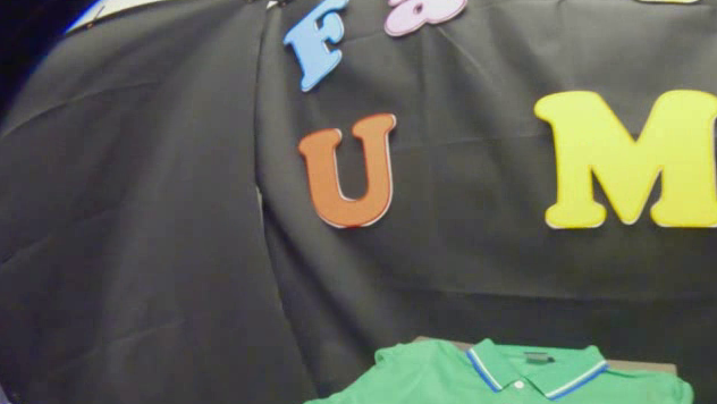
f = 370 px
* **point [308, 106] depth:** 108 centimeters
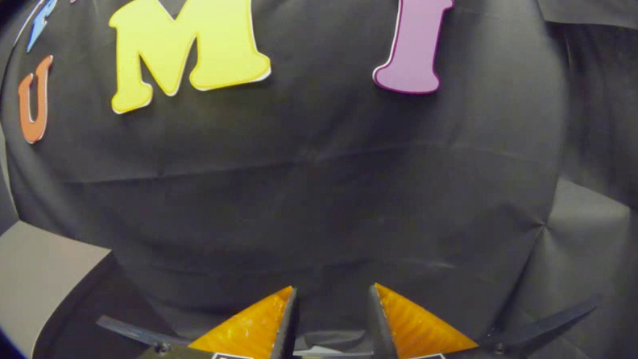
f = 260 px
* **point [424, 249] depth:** 53 centimeters
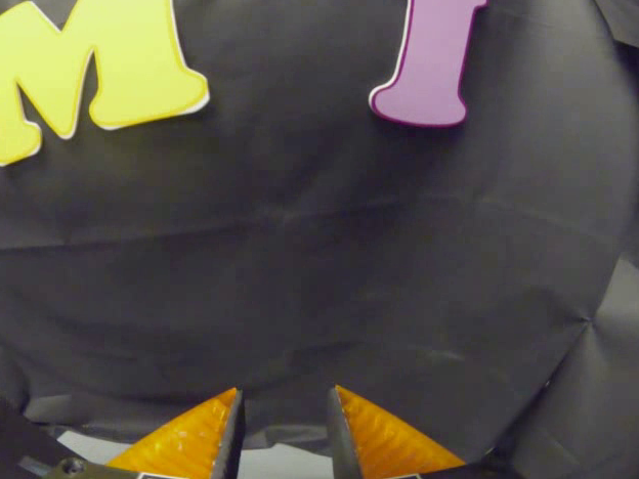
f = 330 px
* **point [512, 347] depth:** 47 centimeters
